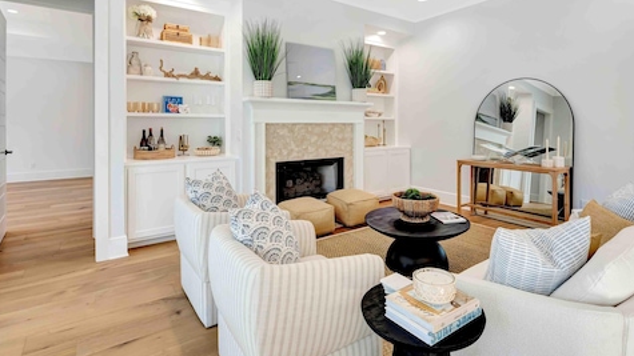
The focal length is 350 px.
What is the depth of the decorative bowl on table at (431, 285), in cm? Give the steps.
Endpoints: (412, 286), (456, 287)
Physical size ≈ 15.0 cm
Size in pixels = √((456 - 412)² + (287 - 286)²) = 44 px
Distance = focal length · physical size / size in pixels = 350 · 15.0 / 44 = 119.3 cm
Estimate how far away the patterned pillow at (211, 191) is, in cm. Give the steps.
Endpoints: (185, 194), (236, 194)
Physical size ≈ 34.7 cm
Size in pixels = 236 - 185 = 51 px
Distance = focal length · physical size / size in pixels = 350 · 34.7 / 51 = 238.1 cm
